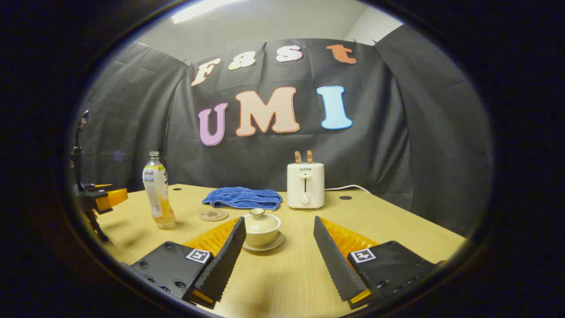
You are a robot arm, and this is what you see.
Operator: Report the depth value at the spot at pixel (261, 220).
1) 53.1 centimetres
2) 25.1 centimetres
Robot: 2
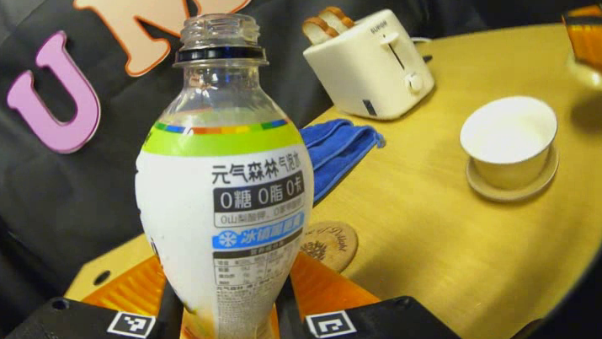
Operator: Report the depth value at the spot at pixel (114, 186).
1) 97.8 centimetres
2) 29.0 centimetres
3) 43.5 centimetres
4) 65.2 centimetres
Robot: 4
